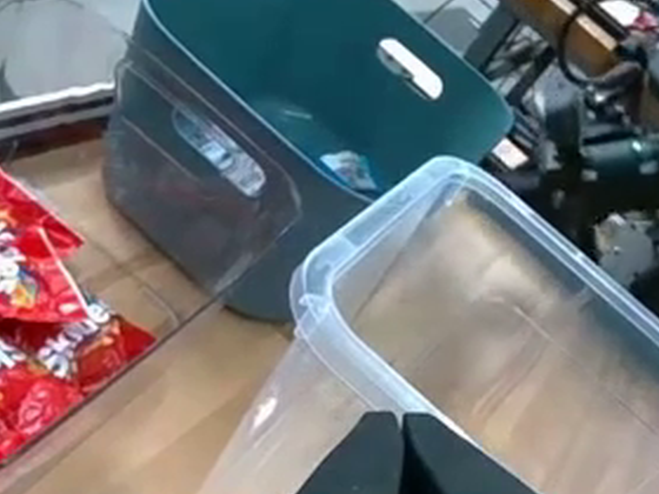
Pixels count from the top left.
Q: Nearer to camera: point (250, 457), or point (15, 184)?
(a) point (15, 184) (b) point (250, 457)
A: (b) point (250, 457)
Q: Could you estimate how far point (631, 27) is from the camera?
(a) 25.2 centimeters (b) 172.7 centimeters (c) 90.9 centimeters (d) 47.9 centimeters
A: (b) 172.7 centimeters
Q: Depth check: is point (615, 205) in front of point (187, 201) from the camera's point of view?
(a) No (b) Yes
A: (a) No
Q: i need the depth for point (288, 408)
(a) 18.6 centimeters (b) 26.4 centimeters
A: (b) 26.4 centimeters
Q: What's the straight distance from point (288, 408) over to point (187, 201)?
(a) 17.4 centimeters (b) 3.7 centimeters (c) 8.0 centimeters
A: (a) 17.4 centimeters
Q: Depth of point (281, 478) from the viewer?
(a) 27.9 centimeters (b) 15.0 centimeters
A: (a) 27.9 centimeters
